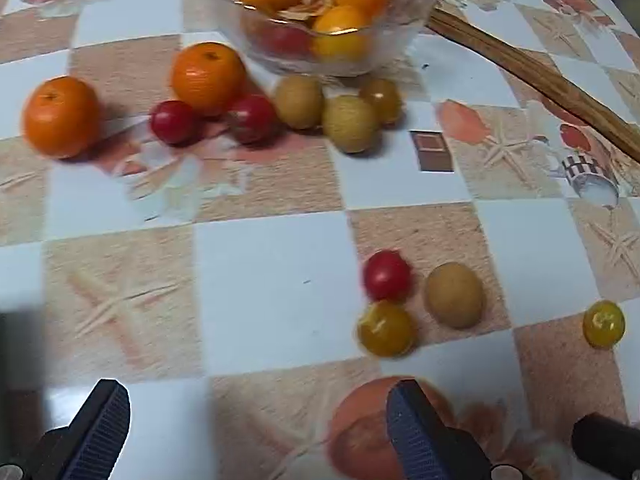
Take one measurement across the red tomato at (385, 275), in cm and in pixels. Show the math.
Real size ≈ 1.9 cm
Edges: (362, 275), (412, 275)
Size in pixels = 412 - 362 = 50 px
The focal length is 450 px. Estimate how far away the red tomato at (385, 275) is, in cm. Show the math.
Depth = focal length × real size / size in pixels = 450 × 1.9 / 50 = 17.1 cm
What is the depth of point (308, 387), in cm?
16.0
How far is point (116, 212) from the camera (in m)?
0.18
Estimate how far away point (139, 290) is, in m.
0.17
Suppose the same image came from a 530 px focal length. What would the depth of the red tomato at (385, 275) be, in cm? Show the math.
Depth = focal length × real size / size in pixels = 530 × 1.9 / 50 = 20.1 cm
